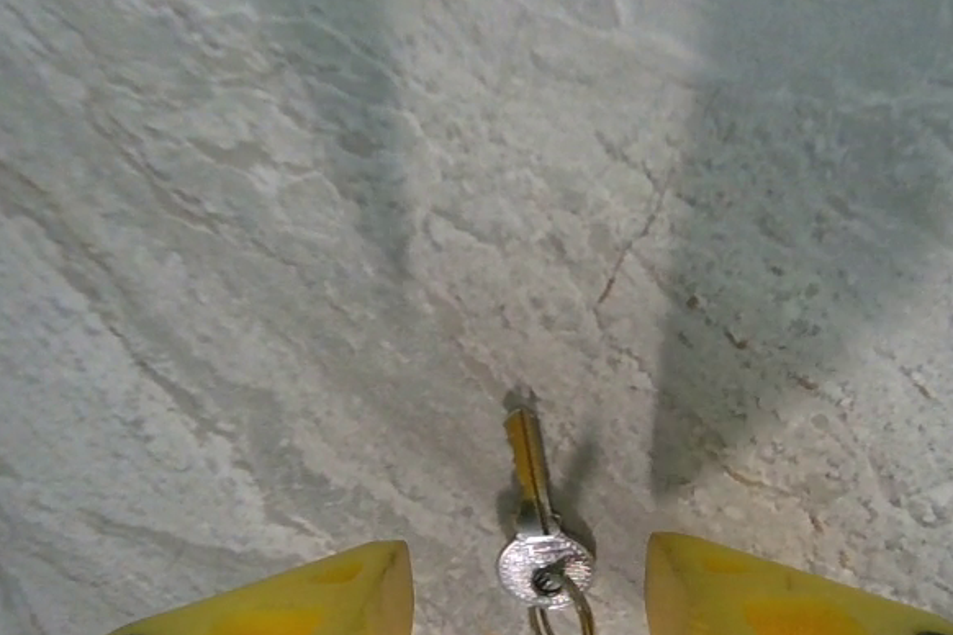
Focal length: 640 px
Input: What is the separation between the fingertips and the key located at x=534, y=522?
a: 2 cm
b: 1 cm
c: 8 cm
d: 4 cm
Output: b
